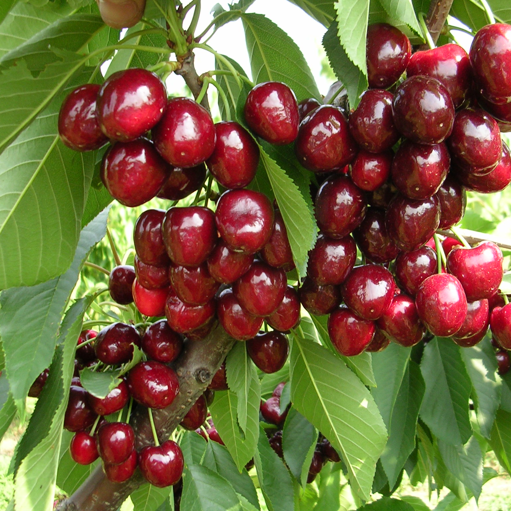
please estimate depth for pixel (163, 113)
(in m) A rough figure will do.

About 0.30 m.

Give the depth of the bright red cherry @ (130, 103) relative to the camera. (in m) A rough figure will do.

About 0.29 m.

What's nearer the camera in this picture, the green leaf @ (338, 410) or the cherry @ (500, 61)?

The cherry.

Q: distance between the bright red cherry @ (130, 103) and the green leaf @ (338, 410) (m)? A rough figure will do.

About 0.17 m.

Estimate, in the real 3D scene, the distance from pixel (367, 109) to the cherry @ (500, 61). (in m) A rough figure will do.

About 0.05 m.

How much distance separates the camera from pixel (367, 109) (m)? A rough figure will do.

About 0.31 m.

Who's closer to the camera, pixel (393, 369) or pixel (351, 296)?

Pixel (351, 296).

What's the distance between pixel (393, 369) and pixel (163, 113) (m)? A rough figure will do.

About 0.24 m.

